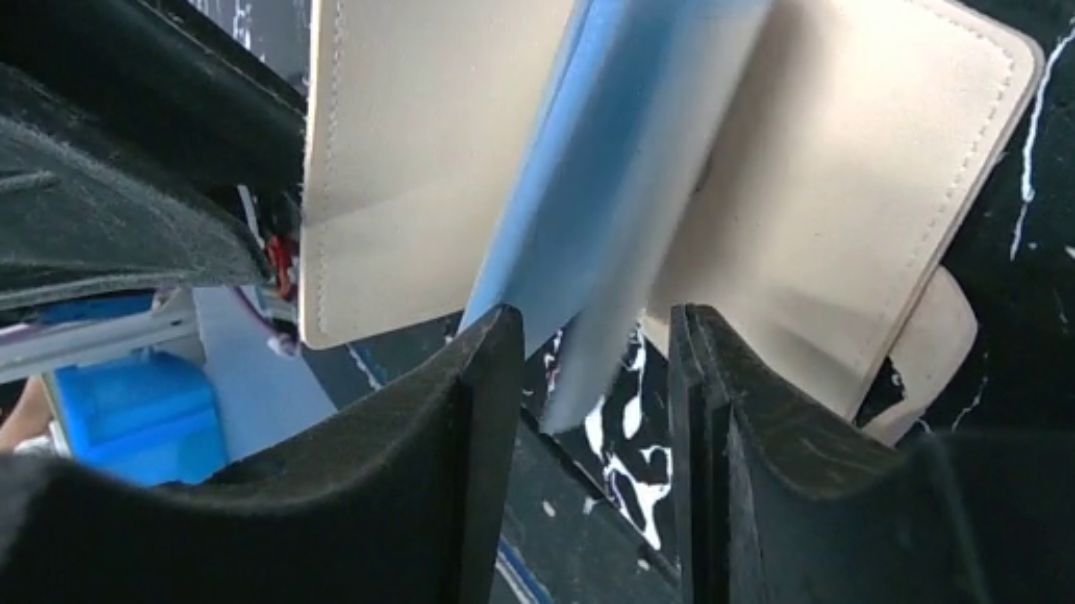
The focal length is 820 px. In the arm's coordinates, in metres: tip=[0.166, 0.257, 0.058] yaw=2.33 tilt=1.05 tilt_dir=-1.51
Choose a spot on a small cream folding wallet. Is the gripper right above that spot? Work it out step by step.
Small cream folding wallet: pixel (867, 121)
Spot straight below the gripper: (749, 272)
Offset right in the picture: about 0.025 m
Offset up in the picture: about 0.035 m
Picture right, in the arm's axes = (cos(yaw), sin(yaw)) = (cos(2.33), sin(2.33)) = (-0.688, 0.725)
Picture up, in the arm's axes = (-sin(yaw), cos(yaw)) = (-0.725, -0.688)
Move = offset right * picture right + offset up * picture up = 0.025 * (-0.688, 0.725) + 0.035 * (-0.725, -0.688) = (-0.043, -0.006) m
New position = tip + move = (0.166, 0.257) + (-0.043, -0.006) = (0.123, 0.251) m
Length of the move = sqrt((-0.043)^2 + (-0.006)^2) = 0.043 m
Lined up (within 0.02 m)? 0.043 >= 0.02, so no
